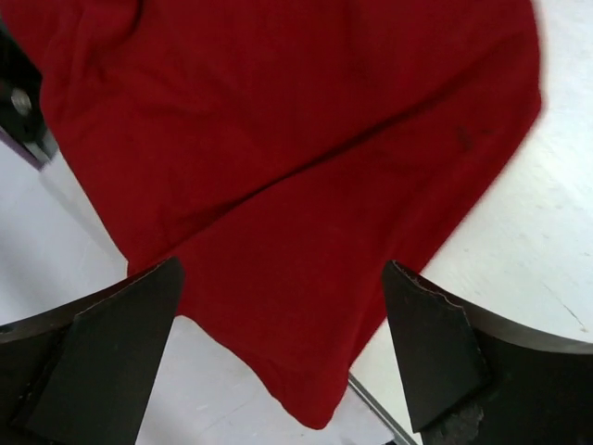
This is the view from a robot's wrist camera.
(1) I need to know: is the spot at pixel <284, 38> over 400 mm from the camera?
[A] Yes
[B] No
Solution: B
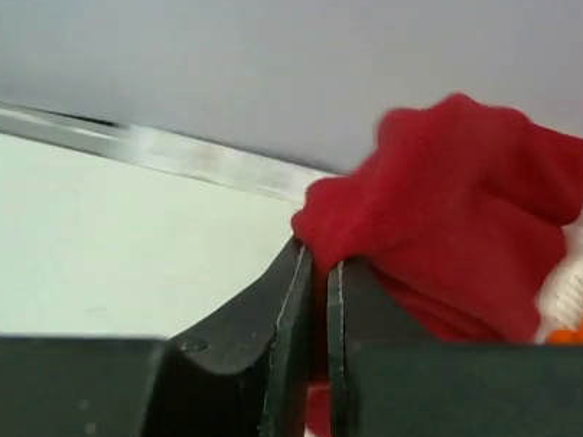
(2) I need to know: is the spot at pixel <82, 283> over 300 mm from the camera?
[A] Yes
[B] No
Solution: A
